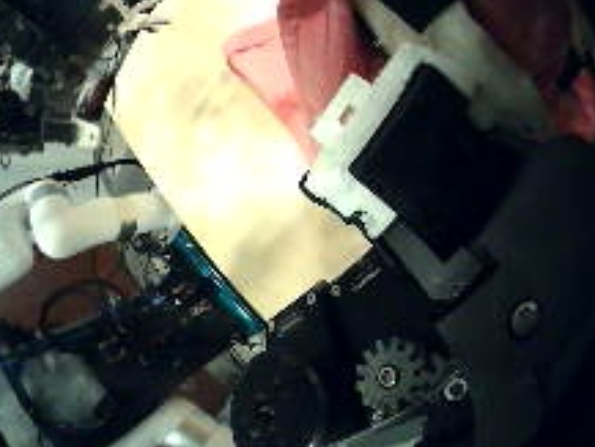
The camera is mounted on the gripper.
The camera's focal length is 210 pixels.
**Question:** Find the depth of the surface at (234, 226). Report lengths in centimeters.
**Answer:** Approximately 36.9 cm

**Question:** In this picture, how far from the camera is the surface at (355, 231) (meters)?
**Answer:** Approximately 0.317 m

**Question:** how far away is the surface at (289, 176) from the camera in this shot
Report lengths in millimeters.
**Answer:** Approximately 321 mm

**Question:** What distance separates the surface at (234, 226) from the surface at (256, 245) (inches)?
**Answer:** Approximately 2.1 in

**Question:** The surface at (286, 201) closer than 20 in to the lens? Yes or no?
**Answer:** Yes

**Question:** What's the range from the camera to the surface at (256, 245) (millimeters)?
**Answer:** Approximately 366 mm

